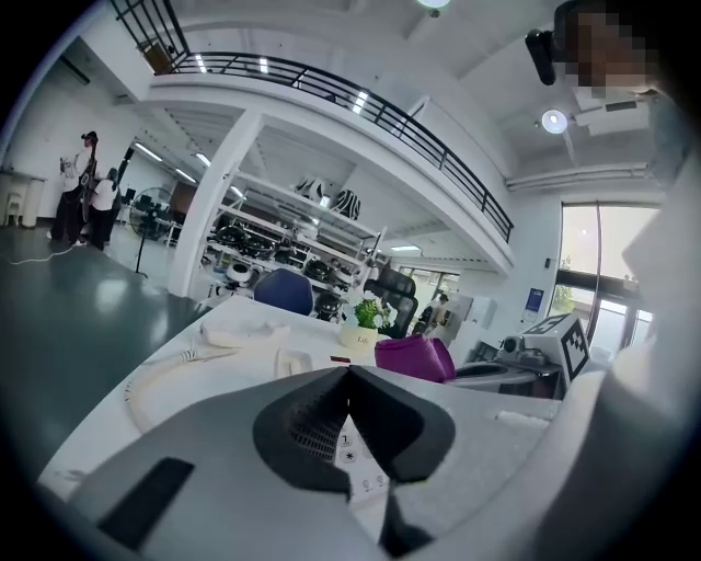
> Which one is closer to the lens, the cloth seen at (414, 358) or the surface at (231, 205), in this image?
the cloth seen at (414, 358)
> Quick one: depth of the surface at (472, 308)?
about 10.2 ft
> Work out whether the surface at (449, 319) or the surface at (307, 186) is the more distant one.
the surface at (449, 319)
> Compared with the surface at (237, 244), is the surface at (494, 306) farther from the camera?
yep
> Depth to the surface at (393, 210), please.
about 10.1 ft
